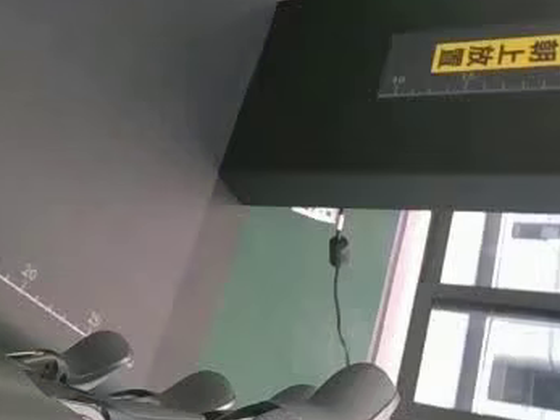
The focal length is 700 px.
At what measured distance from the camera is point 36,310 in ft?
1.052

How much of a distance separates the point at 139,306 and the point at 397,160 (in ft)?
0.539

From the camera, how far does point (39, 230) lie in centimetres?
31.8

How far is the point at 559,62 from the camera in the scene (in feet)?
1.246

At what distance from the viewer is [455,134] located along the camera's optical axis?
38.5 cm

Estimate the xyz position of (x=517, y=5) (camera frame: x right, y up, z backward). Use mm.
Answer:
(133, 116, -408)

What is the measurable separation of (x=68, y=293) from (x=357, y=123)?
0.192 metres

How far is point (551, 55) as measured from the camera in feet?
1.259

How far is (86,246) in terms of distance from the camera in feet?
1.135

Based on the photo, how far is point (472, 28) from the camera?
41.4 cm

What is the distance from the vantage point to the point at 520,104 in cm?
37.8

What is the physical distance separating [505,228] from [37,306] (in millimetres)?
3024

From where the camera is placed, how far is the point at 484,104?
387 mm

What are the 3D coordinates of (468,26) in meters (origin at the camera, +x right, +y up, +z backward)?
(0.108, 0.106, -0.416)

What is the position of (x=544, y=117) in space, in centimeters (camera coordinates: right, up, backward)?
(13.4, 4.7, -36.9)
